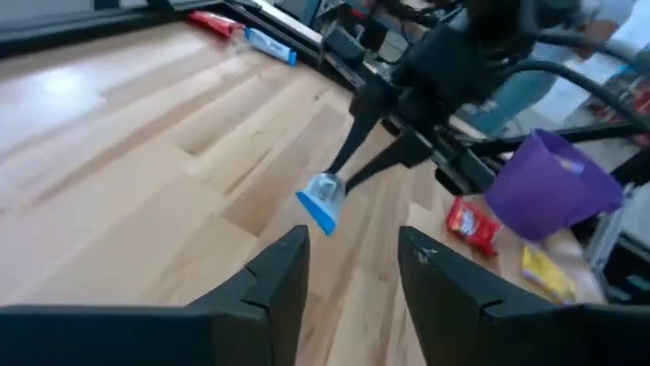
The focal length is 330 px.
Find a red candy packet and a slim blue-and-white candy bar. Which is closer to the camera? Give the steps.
Red candy packet: at (470, 224), depth ≈ 42.3 cm
Slim blue-and-white candy bar: at (262, 42), depth ≈ 52.5 cm
Comparison: 42.3 < 52.5
Closer to the camera: red candy packet
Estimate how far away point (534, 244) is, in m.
0.481
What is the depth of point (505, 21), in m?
0.226
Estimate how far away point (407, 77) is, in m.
0.255
